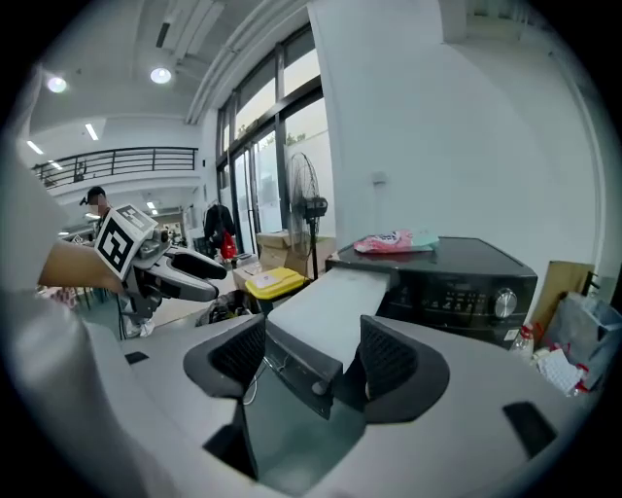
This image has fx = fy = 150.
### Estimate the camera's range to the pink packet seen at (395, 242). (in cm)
43.3 cm

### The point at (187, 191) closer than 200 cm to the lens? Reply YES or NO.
NO

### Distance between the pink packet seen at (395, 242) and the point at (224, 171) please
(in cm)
407.0 cm

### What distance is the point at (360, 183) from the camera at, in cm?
104.1 cm

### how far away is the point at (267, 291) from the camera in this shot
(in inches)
34.6 in

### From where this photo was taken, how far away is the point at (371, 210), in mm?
1033 mm

